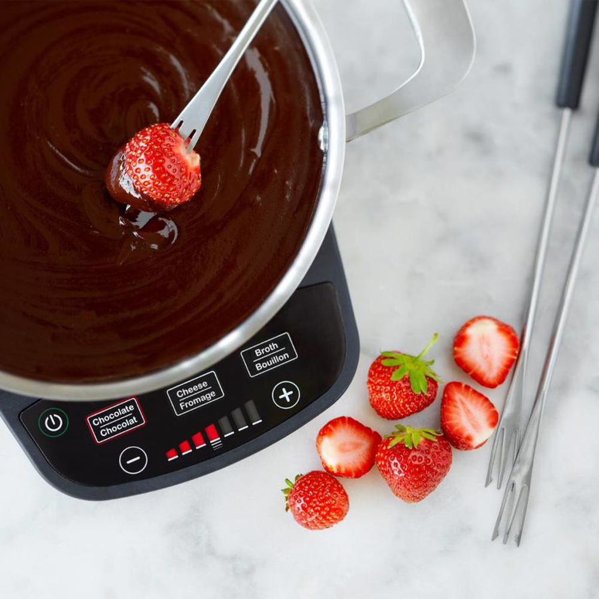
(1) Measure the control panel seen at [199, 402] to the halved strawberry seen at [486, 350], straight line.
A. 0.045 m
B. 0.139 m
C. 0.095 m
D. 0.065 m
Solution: B
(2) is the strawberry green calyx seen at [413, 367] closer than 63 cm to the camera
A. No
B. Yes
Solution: B
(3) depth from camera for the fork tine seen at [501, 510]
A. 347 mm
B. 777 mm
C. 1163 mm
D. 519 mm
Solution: D
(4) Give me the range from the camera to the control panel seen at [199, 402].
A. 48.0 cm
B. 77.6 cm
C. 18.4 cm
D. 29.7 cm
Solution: A
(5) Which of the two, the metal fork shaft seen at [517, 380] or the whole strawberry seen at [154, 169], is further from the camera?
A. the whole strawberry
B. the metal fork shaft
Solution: B
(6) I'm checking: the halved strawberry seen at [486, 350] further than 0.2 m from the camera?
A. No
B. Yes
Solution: B
